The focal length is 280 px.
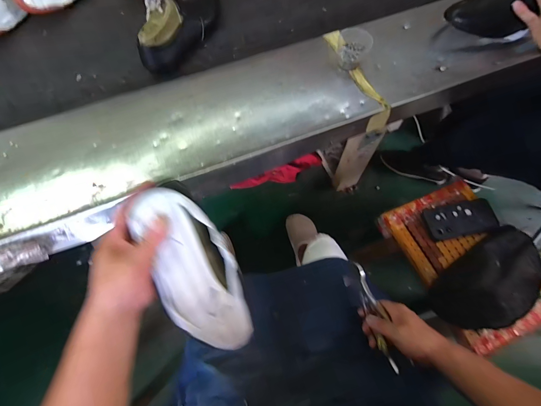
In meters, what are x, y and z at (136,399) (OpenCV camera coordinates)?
(-0.460, 0.676, 0.975)

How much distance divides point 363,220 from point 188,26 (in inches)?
37.52

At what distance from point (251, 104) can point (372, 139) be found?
0.50 meters

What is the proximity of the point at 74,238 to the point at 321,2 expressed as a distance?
76.4 centimetres

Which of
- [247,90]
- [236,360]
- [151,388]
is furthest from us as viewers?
[151,388]

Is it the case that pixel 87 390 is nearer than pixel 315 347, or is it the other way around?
pixel 87 390

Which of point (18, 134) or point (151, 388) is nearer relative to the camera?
point (18, 134)

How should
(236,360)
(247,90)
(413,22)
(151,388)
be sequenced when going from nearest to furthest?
(236,360)
(247,90)
(413,22)
(151,388)

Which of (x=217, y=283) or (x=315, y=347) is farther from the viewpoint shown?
(x=315, y=347)

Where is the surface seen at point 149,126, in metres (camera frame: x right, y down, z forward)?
(-0.224, -0.141, 0.524)

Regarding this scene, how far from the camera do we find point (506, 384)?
37.6 cm

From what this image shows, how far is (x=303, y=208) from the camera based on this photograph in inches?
49.99

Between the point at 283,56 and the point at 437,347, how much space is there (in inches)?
23.34

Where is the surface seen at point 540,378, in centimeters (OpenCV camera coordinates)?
(100.6, 65.2, 105.8)

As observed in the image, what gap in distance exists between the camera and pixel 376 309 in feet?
1.65

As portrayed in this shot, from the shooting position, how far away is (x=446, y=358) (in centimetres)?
40.8

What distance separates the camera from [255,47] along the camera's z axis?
656mm

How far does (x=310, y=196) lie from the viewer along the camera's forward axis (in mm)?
1259

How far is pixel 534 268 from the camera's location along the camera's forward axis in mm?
623

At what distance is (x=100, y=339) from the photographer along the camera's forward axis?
0.992 ft

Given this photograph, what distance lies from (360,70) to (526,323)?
2.082 feet

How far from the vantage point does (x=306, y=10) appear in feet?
2.30

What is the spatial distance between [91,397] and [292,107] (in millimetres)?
505
